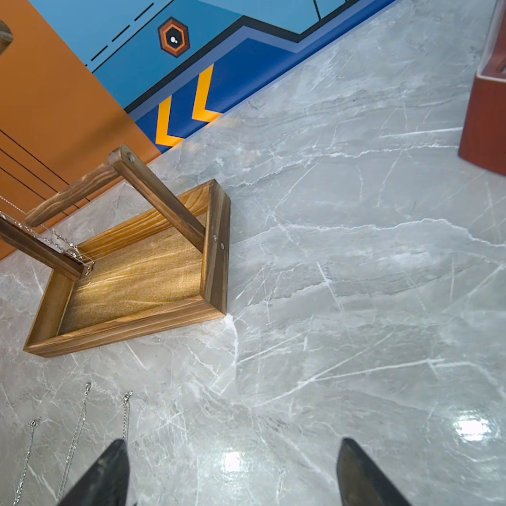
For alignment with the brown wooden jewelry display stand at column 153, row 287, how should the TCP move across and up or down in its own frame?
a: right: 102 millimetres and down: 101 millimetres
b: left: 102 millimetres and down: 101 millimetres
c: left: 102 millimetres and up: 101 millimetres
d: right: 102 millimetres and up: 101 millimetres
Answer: b
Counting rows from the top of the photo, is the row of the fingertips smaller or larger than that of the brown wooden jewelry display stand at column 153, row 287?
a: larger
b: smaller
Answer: a
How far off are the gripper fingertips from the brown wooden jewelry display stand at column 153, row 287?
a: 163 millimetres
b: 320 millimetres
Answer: b
